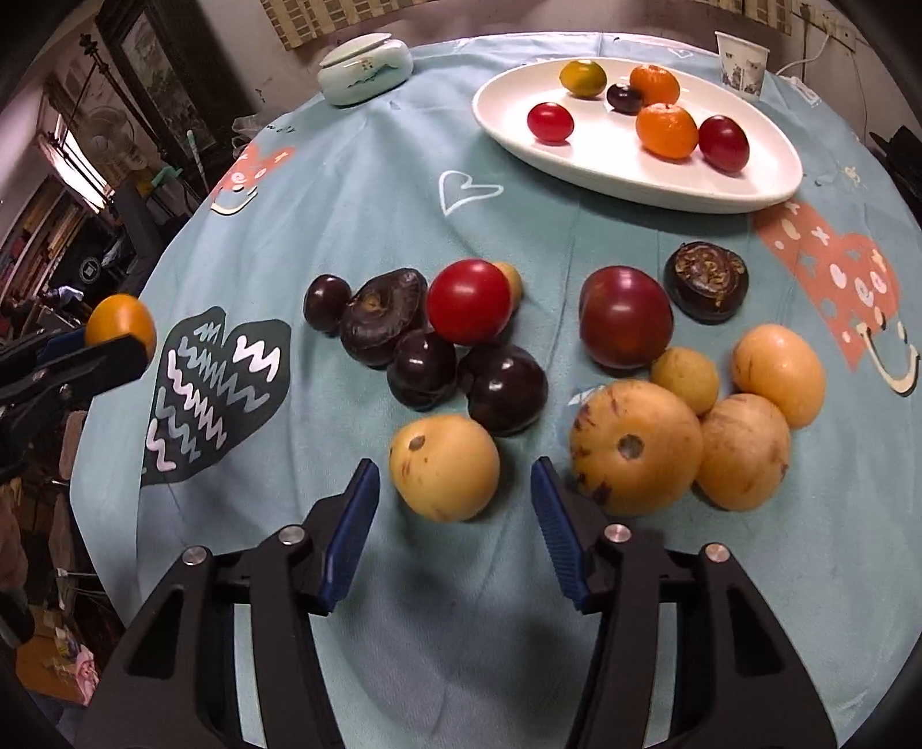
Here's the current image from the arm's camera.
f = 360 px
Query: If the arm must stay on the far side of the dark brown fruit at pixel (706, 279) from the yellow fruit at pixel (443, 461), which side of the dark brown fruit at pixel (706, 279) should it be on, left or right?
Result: right
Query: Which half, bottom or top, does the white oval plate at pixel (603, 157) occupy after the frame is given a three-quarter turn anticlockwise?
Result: bottom
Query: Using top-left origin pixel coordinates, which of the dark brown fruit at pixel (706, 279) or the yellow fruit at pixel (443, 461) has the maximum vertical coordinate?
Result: the yellow fruit
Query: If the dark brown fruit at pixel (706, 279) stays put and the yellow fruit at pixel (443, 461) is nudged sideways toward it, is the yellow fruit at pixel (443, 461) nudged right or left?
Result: right
